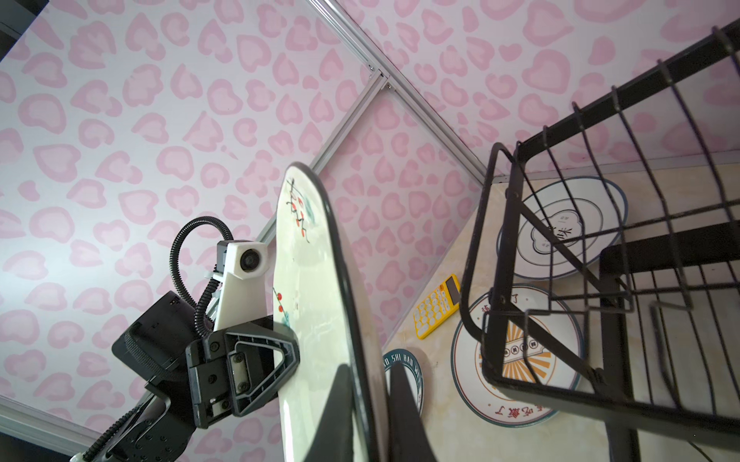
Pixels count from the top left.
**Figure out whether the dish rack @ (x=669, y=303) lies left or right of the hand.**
right

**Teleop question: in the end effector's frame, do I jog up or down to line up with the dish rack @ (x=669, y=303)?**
down

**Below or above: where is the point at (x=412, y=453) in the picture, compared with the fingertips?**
below

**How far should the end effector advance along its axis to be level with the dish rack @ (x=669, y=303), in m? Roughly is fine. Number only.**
0.15

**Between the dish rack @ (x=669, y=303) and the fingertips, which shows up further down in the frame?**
the fingertips

